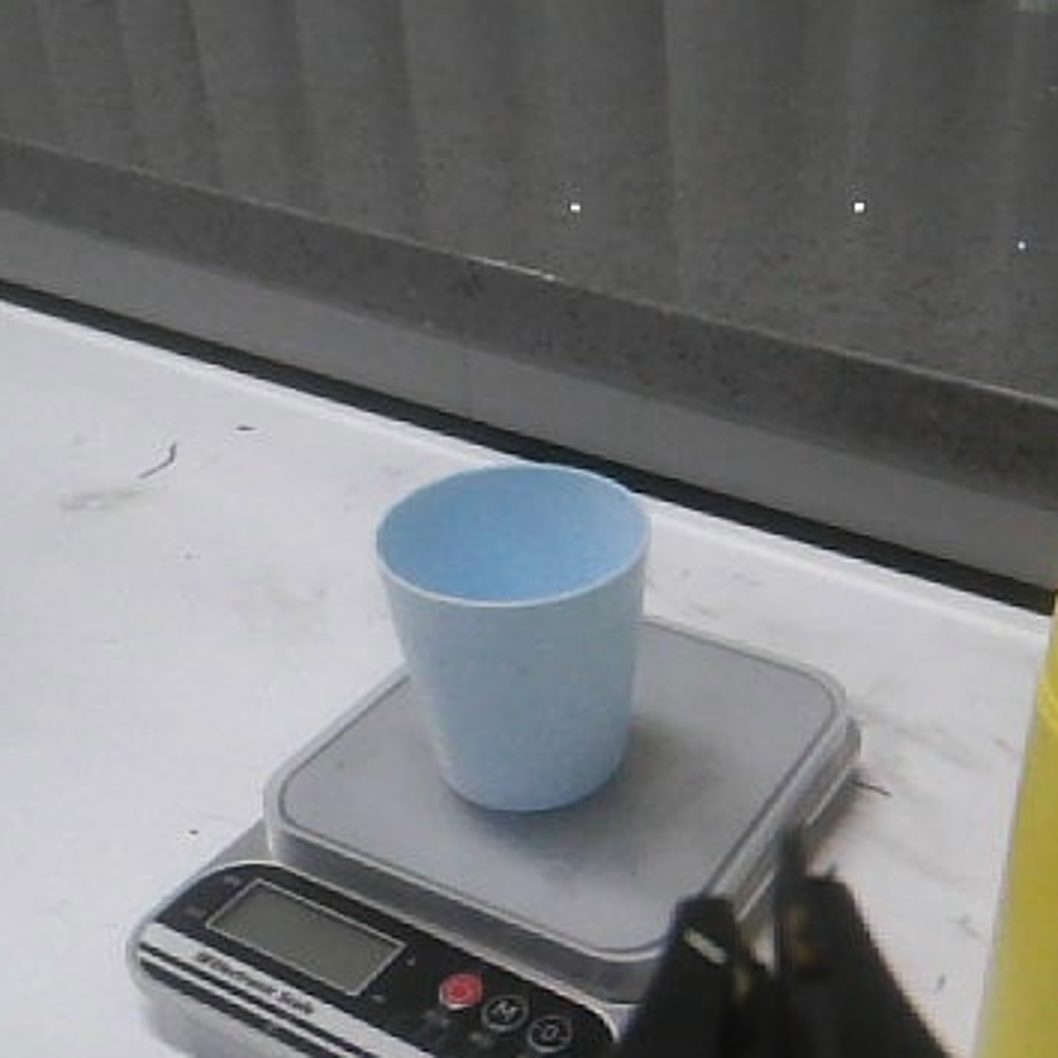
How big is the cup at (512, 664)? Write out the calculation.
Actual span ≈ 9.9 cm
Endpoints: (512, 467), (512, 808)
Span in pixels = 808 − 467 = 341 px
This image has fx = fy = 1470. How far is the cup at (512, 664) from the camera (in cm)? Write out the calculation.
Distance = focal length × actual span / span in pixels = 1470 × 9.9 / 341 = 42.7 cm
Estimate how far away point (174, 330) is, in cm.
76.7
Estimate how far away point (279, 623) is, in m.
0.574
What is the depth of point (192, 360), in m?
0.768
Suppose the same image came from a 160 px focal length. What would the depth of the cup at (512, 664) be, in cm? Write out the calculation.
Distance = focal length × actual span / span in pixels = 160 × 9.9 / 341 = 4.6 cm
